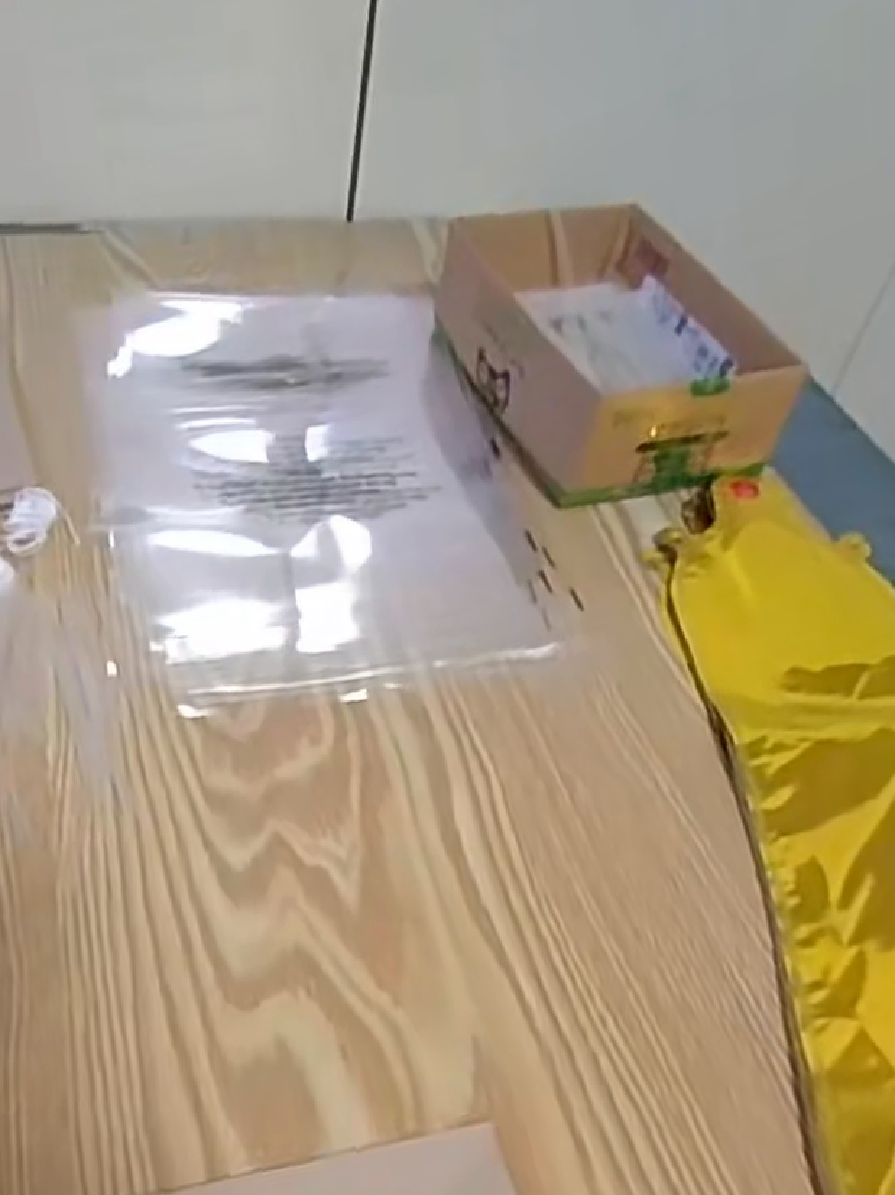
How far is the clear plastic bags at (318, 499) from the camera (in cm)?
57.2
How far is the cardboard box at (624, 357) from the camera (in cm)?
60.4
